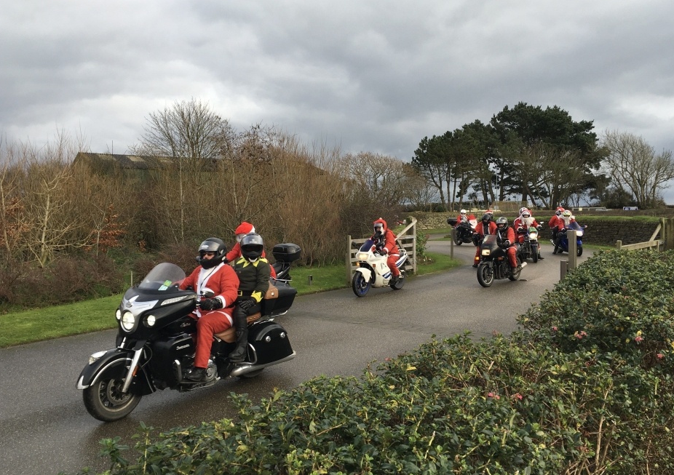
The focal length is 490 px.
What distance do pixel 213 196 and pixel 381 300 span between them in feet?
25.6

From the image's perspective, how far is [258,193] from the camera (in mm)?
16702

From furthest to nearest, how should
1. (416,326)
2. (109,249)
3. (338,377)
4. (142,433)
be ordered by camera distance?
(109,249) > (416,326) > (338,377) > (142,433)

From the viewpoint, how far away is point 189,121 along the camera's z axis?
21893 mm

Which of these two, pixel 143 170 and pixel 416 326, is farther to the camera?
pixel 143 170

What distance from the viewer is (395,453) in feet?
6.29

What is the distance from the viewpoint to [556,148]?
181 feet

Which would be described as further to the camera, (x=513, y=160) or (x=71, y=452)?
(x=513, y=160)

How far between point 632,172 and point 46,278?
178 ft

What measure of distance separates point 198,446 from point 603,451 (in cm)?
217

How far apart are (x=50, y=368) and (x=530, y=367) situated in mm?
6492

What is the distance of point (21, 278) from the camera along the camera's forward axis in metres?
11.8

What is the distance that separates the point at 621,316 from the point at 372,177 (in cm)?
4149

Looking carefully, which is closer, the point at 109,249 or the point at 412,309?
the point at 412,309

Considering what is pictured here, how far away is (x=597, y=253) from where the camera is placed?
27.1ft

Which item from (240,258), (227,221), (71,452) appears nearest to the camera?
(71,452)

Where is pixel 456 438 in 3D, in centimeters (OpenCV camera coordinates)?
(49, 83, 202)

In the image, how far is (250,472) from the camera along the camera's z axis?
187 centimetres

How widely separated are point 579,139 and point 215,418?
6042cm

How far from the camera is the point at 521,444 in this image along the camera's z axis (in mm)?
2076

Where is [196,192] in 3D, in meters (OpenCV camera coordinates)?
(-5.09, -1.64, 18.02)

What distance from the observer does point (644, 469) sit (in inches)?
122

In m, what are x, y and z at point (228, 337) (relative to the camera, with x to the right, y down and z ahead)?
(-1.23, 1.14, 5.62)
